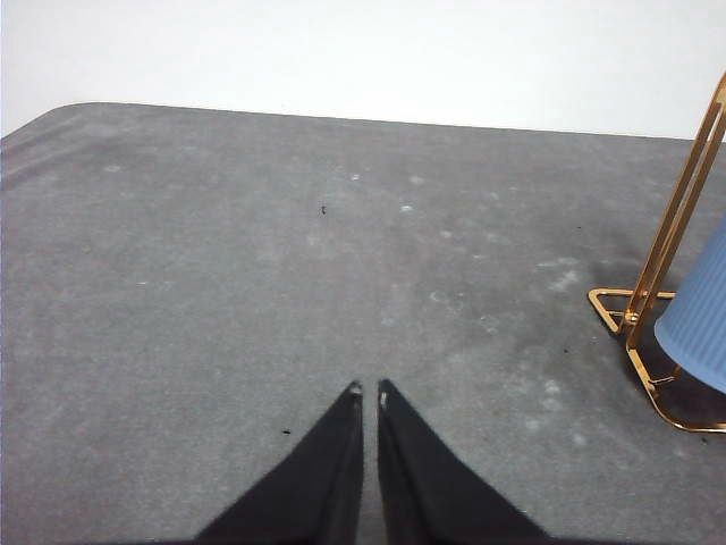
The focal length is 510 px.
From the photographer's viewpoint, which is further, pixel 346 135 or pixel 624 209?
pixel 346 135

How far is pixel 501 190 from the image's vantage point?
1.764ft

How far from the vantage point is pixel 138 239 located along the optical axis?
405 millimetres

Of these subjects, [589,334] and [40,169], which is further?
[40,169]

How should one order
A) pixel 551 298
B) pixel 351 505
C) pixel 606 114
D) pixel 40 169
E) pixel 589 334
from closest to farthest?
pixel 351 505 → pixel 589 334 → pixel 551 298 → pixel 40 169 → pixel 606 114

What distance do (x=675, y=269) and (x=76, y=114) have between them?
2.253 ft

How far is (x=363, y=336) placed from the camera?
12.76 inches

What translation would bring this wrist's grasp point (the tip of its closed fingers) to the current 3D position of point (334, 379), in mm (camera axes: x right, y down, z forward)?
(-22, 31, 167)

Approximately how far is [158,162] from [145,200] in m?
0.093

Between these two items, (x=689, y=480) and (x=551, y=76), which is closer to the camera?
(x=689, y=480)

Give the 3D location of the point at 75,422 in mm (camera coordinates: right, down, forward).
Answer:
(-145, 74, 254)

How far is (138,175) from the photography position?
50.6cm

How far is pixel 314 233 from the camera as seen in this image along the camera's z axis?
434 mm

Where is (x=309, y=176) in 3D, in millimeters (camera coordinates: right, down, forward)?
(-65, -100, 535)

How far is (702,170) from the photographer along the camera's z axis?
0.272 m

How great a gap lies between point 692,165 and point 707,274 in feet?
0.212

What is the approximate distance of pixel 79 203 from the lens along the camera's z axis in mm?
449

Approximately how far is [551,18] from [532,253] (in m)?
0.389

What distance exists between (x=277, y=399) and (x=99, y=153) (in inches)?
16.00

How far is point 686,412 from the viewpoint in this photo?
0.289 meters

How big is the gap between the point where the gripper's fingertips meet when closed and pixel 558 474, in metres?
0.168

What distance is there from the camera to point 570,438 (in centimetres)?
26.7

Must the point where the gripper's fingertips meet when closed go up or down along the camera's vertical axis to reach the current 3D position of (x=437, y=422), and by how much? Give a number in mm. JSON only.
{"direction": "down", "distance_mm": 49}

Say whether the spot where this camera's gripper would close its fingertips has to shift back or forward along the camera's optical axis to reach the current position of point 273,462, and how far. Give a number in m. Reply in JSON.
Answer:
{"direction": "forward", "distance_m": 0.120}

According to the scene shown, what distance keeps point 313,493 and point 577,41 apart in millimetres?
731

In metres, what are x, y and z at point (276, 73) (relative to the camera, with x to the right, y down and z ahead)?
(-0.126, -0.264, 0.682)

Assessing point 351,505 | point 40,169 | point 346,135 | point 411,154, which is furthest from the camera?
point 346,135
